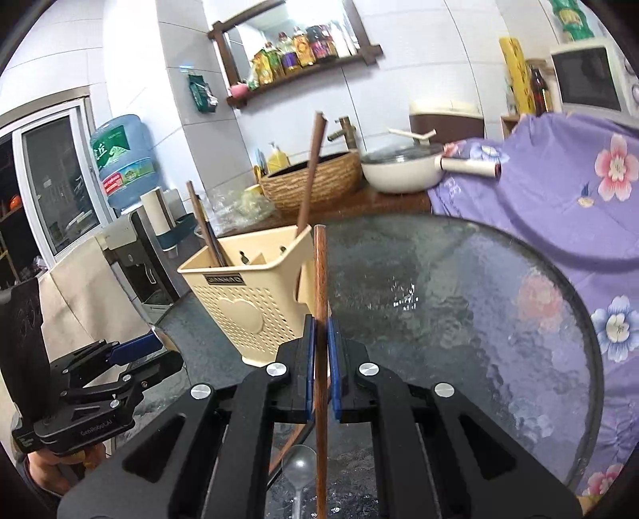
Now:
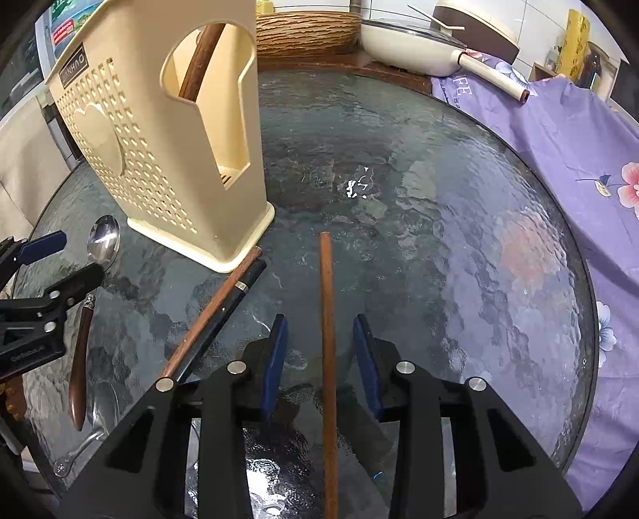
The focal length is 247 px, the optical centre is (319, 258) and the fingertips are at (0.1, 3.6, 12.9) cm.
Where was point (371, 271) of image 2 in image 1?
[424, 365]
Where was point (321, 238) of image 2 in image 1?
[375, 351]
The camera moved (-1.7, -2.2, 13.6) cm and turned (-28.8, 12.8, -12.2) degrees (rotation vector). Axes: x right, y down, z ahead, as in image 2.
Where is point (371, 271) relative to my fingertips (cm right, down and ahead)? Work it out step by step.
Same point in image 1: (424, 365)
Lens distortion: too large to triangulate
Depth by eye ~ 15.1 cm
Right of the camera = (x - centre x) * depth / focal length = (371 - 319) * 15.1 / 247 = 3.2 cm
Down from the camera = (y - centre y) * depth / focal length = (271 - 258) * 15.1 / 247 = 0.8 cm
From the fingertips = (right, down, depth) - fingertips = (3.2, 0.8, 15.1) - (0.1, 3.6, 12.9) = (3.1, -2.8, 2.2) cm
Is that point where the fingertips would close? no
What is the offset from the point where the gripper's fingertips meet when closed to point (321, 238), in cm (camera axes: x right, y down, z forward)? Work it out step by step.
Same point in image 1: (375, 351)
Lens distortion: too large to triangulate
Depth by eye ~ 16.4 cm
Right of the camera = (x - centre x) * depth / focal length = (321 - 319) * 16.4 / 247 = 0.1 cm
Down from the camera = (y - centre y) * depth / focal length = (238 - 258) * 16.4 / 247 = -1.3 cm
From the fingertips = (right, down, depth) - fingertips = (0.1, -1.3, 16.4) - (0.1, 3.6, 12.9) = (0.0, -4.9, 3.5) cm
Is that point where the fingertips would close? no
